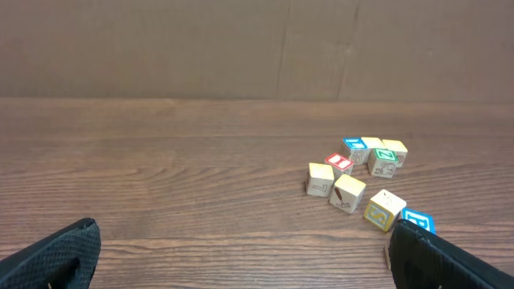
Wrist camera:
Prompt: Suppose the blue block near (425,219) is to be moved into the pale block near (319,185)'s column of the photo. Is the needed shift toward the right? Format: JSON
Response: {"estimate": "no"}

Prompt: If I tell you to grab whichever is farther right in the image, which do you take, the blue block near (425,219) or the small wooden block near (347,191)? Format: JSON
Response: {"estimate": "the blue block"}

Prompt: In the camera image, does the pale block near (319,185) fail to be on the gripper's left? Format: JSON
Response: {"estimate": "yes"}

